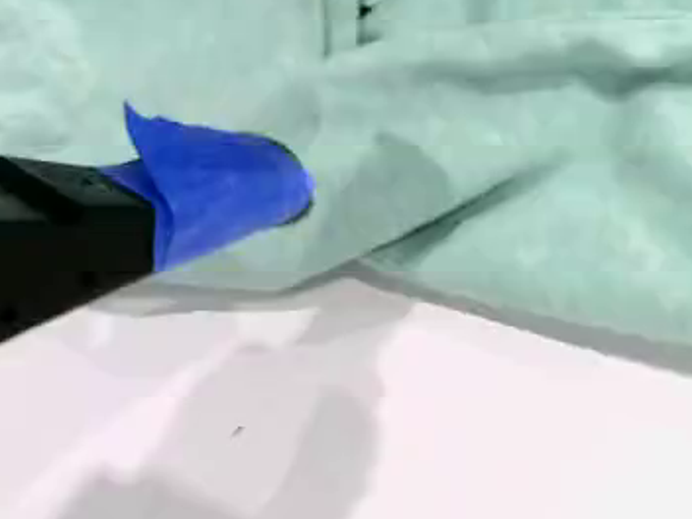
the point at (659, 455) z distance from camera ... 15.5 centimetres
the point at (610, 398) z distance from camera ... 16.1 centimetres
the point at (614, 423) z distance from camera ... 16.0 centimetres
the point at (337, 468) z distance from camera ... 17.7 centimetres
